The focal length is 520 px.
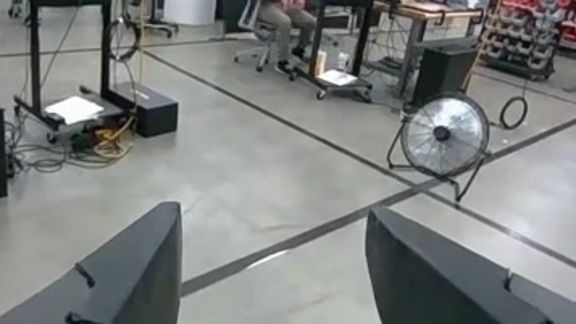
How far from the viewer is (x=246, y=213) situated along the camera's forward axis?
272.2 cm

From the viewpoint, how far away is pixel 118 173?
288.9 cm

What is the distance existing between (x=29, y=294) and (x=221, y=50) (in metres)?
4.06

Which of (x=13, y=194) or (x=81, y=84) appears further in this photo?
(x=81, y=84)

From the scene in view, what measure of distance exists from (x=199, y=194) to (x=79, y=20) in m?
2.30

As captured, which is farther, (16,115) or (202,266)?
(16,115)

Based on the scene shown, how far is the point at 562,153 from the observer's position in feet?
13.45

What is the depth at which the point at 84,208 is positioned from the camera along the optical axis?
2.52m

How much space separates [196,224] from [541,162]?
8.643ft

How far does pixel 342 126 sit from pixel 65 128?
81.22 inches

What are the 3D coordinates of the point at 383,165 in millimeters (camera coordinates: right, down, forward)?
(612, 17, 3515)

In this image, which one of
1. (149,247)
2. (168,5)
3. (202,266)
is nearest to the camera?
(149,247)

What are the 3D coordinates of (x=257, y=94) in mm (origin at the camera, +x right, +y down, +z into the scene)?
(-276, -591, 4522)

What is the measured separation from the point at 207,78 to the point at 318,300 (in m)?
3.02

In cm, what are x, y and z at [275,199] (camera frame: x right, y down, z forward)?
(-7.9, 20.1, 289.3)

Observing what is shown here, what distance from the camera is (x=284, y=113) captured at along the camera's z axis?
419.4 centimetres

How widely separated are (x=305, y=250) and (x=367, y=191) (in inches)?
31.71

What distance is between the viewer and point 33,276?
203.4 cm

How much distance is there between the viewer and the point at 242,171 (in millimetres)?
3145

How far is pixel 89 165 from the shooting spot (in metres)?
2.91

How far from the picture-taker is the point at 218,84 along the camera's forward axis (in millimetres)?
4590

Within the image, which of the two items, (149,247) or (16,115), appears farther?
(16,115)

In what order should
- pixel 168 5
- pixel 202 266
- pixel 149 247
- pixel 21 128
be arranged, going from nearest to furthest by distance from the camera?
pixel 149 247 → pixel 202 266 → pixel 21 128 → pixel 168 5
